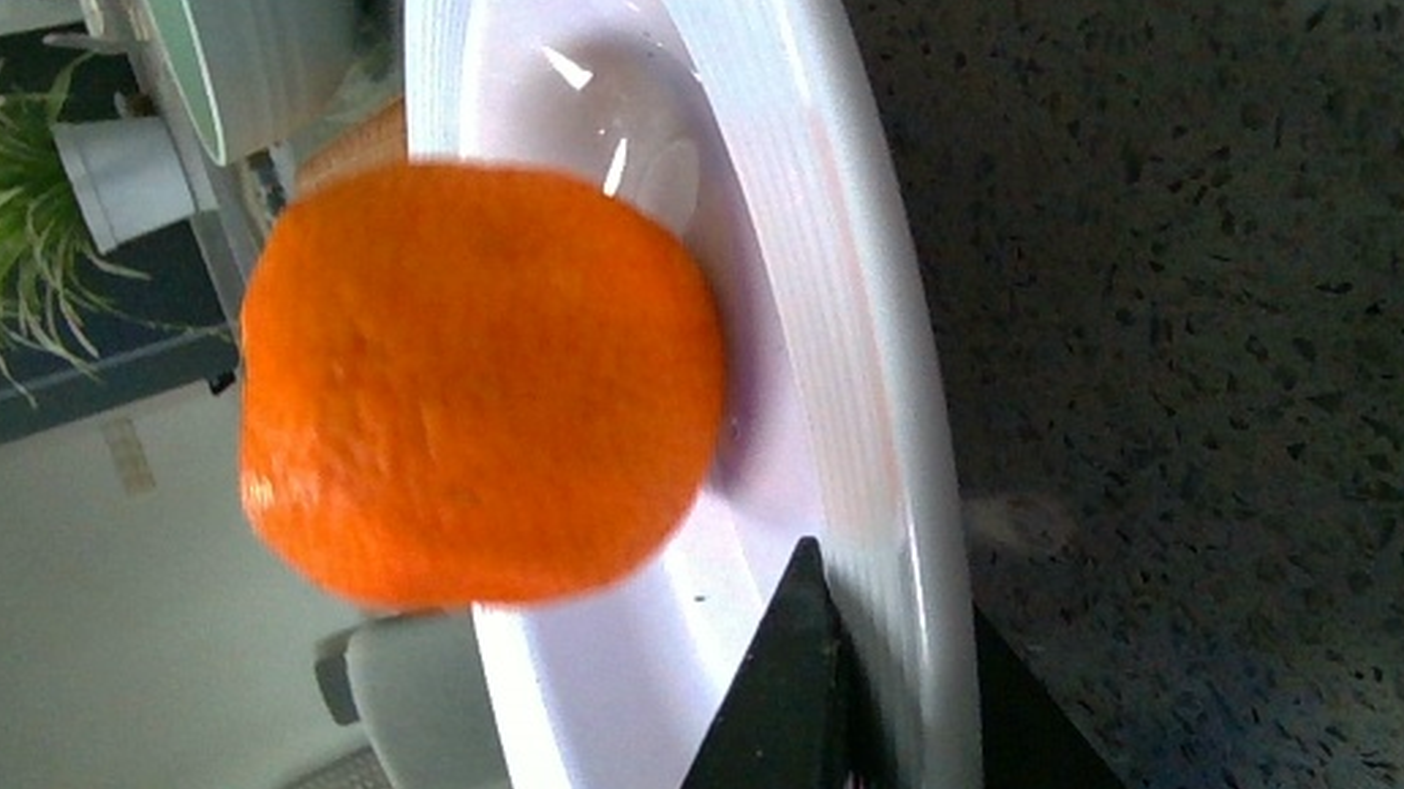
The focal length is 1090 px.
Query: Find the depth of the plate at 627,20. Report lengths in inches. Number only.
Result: 6.1
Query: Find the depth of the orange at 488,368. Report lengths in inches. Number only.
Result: 5.2
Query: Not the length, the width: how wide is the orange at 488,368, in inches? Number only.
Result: 2.4
